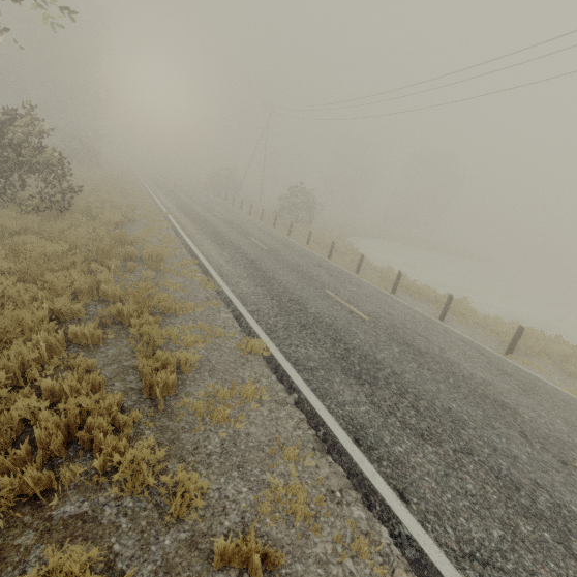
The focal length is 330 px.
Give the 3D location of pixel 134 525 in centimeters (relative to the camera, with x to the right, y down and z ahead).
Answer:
(-144, 222, 303)

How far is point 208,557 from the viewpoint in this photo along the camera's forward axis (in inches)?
116

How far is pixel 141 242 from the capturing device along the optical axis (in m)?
12.1

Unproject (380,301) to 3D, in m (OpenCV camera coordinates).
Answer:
(3.25, 0.46, 11.86)

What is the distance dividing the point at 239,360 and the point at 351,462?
9.03ft

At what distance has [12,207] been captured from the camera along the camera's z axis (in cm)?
1153

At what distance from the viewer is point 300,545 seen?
10.7 feet

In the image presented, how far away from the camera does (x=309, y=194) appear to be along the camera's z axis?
2981 cm

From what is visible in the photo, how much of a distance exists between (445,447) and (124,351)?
5.34m

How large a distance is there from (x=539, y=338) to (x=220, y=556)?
1303 centimetres

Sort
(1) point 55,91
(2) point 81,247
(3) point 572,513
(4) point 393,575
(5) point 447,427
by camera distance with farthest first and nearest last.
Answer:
(1) point 55,91 > (2) point 81,247 > (5) point 447,427 > (3) point 572,513 > (4) point 393,575

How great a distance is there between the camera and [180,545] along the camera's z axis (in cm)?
297

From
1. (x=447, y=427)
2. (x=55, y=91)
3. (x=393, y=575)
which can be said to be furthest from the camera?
(x=55, y=91)

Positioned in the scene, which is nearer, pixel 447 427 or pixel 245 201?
pixel 447 427

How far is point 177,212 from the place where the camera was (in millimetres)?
19754

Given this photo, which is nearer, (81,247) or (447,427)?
(447,427)

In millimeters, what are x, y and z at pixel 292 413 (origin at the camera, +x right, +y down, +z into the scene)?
(52, 1943, 5127)

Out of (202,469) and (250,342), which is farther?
(250,342)

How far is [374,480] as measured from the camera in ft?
13.4

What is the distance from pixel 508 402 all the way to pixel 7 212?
14335mm

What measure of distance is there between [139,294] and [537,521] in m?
7.11

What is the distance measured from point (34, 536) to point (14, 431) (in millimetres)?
1249

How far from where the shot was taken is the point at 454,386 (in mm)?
6840
